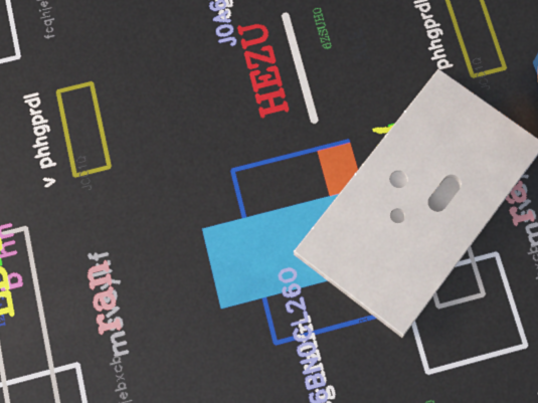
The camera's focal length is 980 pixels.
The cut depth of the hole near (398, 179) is 0.3 centimeters.
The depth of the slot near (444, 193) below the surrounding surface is 0.7 centimeters.
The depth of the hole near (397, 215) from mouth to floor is 0.4 centimeters.
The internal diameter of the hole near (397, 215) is 0.8 centimeters.
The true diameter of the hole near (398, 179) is 1.0 centimeters.
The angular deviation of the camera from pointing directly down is 14°.
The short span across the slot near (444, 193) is 1.0 centimeters.
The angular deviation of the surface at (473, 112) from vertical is 90°.
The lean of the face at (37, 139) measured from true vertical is 90°.
